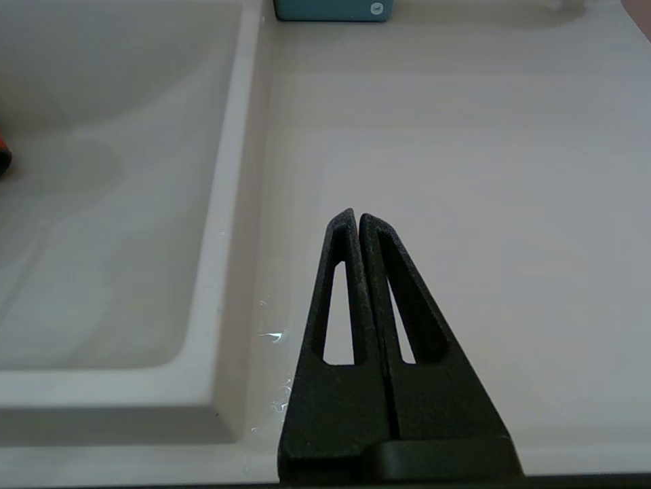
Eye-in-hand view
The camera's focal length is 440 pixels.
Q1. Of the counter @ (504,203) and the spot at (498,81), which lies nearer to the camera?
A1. The counter @ (504,203) sits closer.

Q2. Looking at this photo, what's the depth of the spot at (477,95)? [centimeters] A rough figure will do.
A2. The depth is 38 cm.

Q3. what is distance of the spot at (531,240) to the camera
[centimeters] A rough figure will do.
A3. Looks like 30 cm.

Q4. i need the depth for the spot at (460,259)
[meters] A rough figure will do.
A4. 0.29 m, roughly.

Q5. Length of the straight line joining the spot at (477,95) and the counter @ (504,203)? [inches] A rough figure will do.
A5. Close to 5 in.

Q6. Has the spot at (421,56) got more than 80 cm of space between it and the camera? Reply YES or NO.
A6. NO

